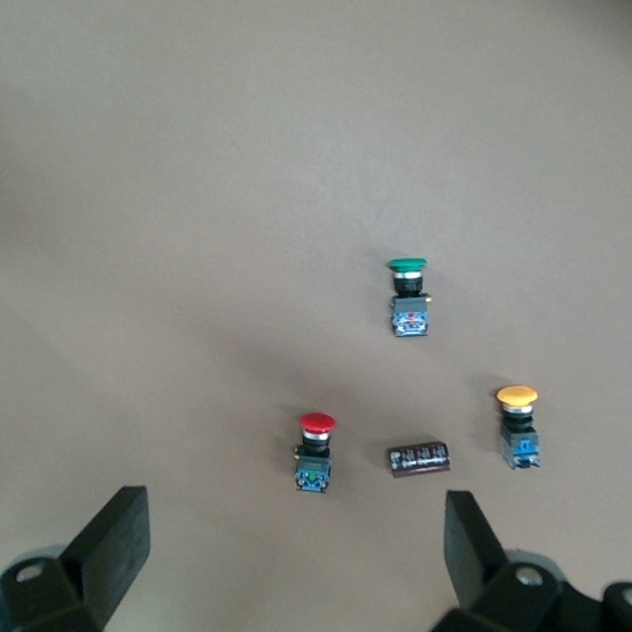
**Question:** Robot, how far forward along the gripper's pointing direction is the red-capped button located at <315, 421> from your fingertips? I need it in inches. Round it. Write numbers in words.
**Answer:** Fourteen inches

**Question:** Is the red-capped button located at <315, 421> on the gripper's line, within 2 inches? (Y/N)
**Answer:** N

